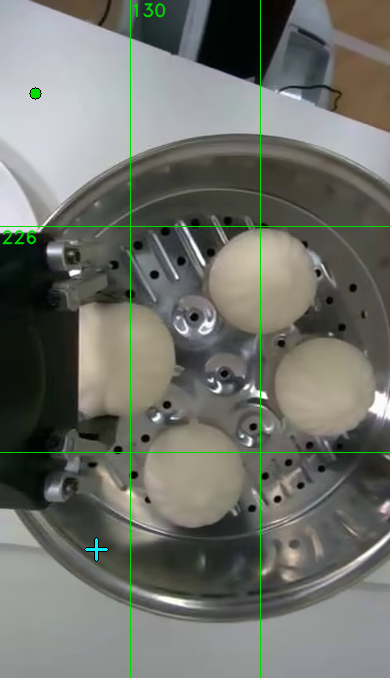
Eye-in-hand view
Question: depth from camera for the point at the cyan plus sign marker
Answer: 220 mm

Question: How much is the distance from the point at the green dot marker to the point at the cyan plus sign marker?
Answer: 440 mm

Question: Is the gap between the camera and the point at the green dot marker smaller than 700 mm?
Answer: yes

